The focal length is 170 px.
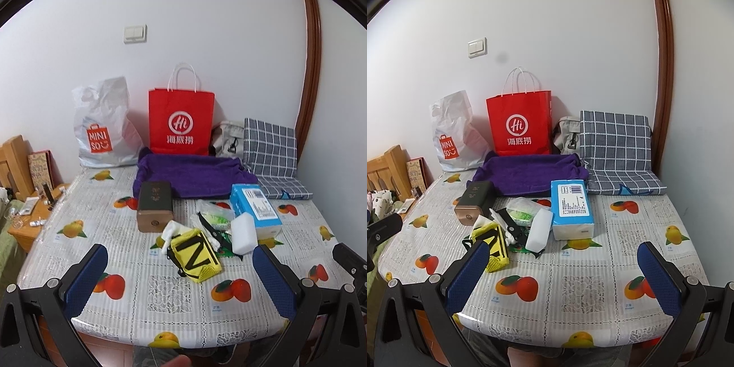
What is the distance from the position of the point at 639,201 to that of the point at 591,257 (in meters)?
0.247

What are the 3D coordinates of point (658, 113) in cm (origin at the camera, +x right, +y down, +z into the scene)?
(47.8, -32.7, 62.9)

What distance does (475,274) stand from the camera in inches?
3.33

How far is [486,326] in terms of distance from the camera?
0.709 ft

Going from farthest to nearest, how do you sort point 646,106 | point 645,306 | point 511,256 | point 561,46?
point 646,106, point 561,46, point 511,256, point 645,306

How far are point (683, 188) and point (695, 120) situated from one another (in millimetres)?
268

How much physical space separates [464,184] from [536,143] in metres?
0.315

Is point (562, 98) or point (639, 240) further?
point (562, 98)

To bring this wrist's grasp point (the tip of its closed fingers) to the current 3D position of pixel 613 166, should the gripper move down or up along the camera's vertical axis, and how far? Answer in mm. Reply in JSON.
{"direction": "up", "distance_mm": 105}

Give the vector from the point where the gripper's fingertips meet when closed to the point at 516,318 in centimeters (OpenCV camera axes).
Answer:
(-7.7, 19.0, 10.6)

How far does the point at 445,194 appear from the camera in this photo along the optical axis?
557 millimetres

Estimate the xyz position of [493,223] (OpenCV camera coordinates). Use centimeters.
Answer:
(-12.8, 8.8, 36.4)

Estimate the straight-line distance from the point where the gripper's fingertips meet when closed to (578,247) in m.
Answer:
0.254

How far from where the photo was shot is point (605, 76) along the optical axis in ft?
1.977

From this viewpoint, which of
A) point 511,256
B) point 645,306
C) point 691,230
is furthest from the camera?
point 691,230

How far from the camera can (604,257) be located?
0.329 metres

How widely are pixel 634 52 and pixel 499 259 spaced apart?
866 mm

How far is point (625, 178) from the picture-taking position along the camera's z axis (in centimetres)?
54.3

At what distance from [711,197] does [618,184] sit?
0.324m

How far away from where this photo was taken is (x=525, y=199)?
48.6cm

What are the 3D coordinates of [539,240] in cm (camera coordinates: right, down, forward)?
(-2.2, 10.8, 32.0)

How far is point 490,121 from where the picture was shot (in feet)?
2.054

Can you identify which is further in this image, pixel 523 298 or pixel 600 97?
pixel 600 97

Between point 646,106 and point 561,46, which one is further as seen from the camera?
point 646,106

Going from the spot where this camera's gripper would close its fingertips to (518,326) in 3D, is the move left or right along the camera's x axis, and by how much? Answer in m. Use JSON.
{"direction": "left", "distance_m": 0.072}

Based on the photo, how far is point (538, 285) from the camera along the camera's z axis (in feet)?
0.951

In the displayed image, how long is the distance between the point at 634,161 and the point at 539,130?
37.0cm
